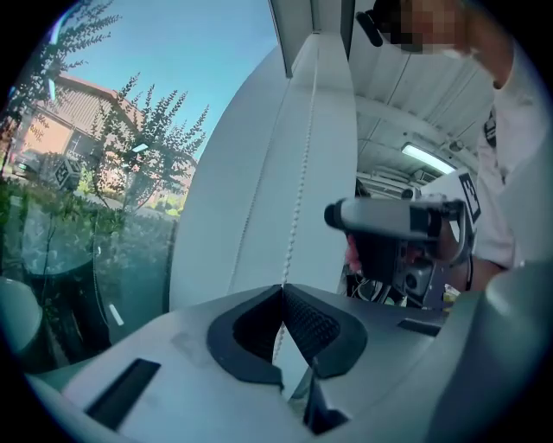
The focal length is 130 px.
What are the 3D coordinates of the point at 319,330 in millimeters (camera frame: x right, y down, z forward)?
(25, 64, 61)

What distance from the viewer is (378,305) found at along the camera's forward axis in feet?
0.178

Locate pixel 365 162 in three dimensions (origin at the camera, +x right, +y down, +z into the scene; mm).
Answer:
(1738, -1160, 2148)

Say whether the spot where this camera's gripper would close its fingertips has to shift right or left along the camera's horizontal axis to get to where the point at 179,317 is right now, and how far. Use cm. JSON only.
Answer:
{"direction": "left", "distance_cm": 5.9}

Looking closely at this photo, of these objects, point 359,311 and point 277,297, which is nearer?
point 359,311

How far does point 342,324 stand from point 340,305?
15 mm

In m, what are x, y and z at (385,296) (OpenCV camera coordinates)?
(0.452, 0.313, 0.406)

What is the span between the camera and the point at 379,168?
6.758ft

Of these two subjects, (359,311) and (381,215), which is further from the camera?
(381,215)

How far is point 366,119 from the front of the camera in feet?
4.272

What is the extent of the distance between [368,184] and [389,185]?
1.336 feet

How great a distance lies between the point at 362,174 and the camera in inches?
83.88

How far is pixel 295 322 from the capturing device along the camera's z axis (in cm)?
8.1

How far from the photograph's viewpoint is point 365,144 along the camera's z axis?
5.753 ft

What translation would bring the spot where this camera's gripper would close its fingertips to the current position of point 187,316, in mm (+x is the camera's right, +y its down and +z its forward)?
(-56, -3, -58)

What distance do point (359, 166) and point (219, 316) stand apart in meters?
3.116

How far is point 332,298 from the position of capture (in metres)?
0.071

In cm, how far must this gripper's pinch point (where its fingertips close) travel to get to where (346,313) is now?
6.2

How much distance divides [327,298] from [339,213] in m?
0.063

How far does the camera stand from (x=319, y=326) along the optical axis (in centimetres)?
6.2

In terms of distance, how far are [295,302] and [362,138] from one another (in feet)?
8.107

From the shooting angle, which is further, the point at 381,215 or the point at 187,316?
the point at 381,215

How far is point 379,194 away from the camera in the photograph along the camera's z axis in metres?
2.337

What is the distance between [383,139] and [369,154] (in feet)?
1.427
